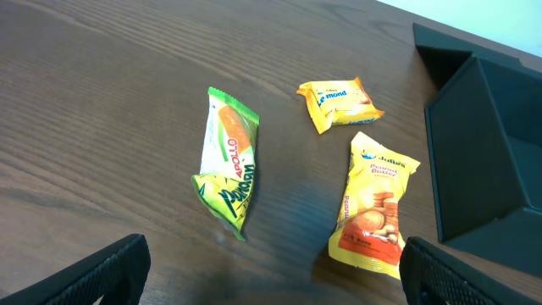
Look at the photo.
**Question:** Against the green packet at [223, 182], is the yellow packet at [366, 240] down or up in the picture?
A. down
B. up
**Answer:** A.

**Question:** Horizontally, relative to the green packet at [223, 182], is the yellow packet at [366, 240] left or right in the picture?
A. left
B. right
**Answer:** B.

